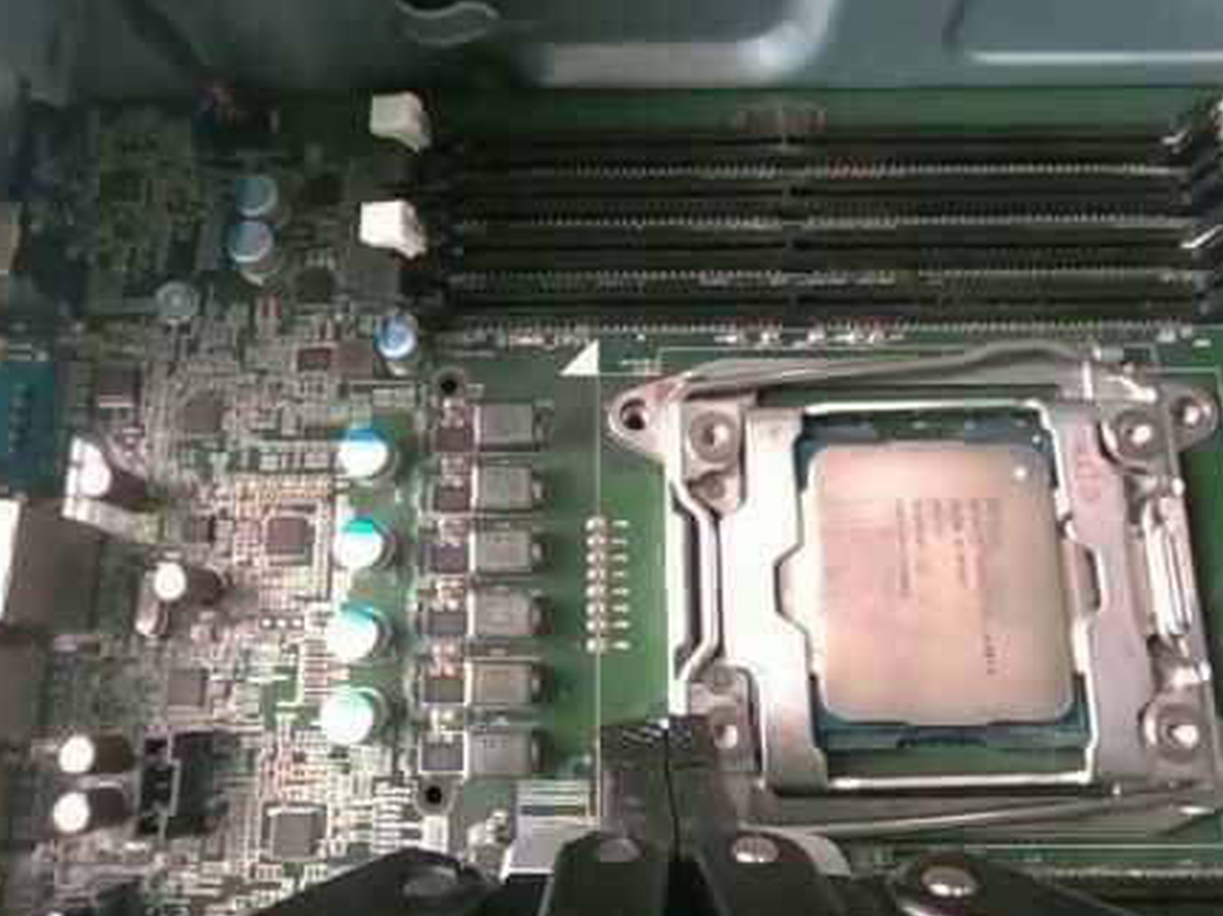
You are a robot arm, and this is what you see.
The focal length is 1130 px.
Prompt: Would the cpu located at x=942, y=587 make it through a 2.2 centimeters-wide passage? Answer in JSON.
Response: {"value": false}

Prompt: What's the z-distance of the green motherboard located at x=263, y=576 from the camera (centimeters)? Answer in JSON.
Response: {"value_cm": 18.6}

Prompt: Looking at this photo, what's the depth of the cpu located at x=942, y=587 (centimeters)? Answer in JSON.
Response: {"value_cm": 17.5}

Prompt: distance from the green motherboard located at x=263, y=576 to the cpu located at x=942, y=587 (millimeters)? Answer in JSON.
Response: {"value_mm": 110}

